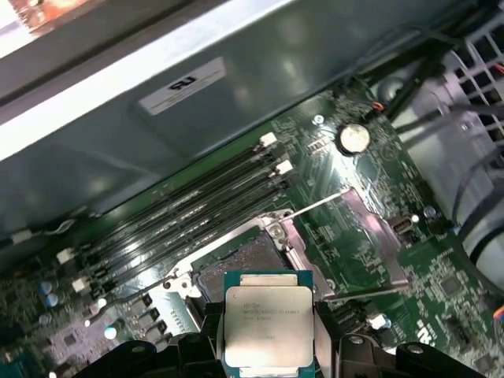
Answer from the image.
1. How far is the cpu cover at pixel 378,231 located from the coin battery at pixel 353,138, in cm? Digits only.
6.7
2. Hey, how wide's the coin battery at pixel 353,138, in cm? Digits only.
2.5
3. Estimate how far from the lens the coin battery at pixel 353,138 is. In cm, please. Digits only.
21.1
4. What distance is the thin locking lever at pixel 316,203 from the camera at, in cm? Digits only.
21.5
